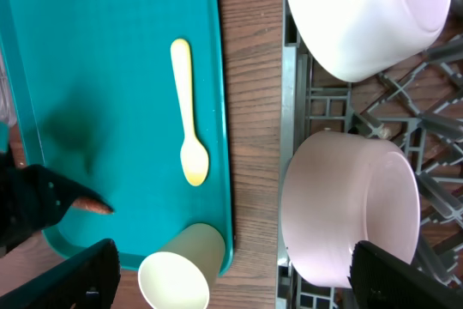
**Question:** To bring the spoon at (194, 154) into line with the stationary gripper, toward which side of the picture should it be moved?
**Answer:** right

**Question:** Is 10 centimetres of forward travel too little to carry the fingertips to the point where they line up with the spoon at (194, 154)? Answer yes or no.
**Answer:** yes

